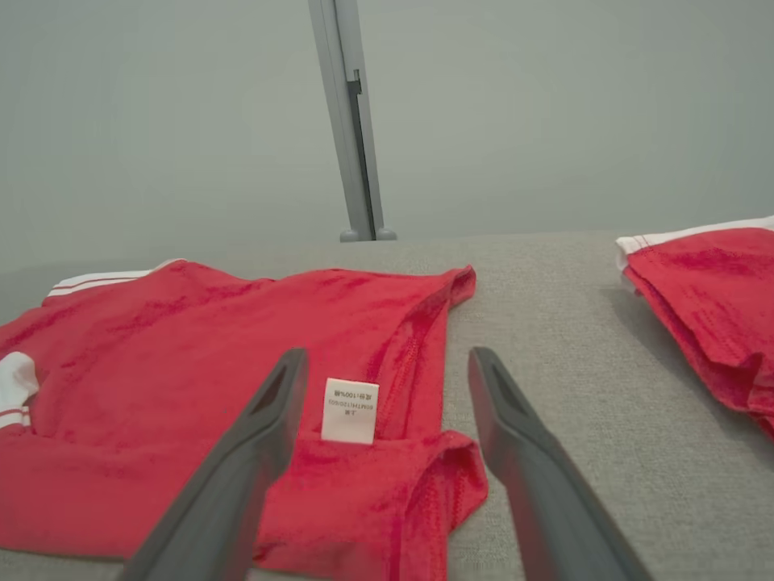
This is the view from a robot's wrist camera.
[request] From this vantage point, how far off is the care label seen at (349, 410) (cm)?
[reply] Approximately 19.2 centimetres
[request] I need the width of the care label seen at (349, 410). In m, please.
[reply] Approximately 0.025 metres
